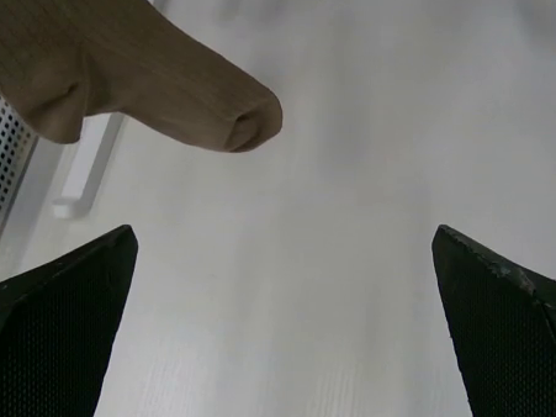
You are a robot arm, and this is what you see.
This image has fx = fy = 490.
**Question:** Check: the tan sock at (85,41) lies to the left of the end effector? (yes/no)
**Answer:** Yes.

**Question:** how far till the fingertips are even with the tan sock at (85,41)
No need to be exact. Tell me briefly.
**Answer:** 119 mm or so.

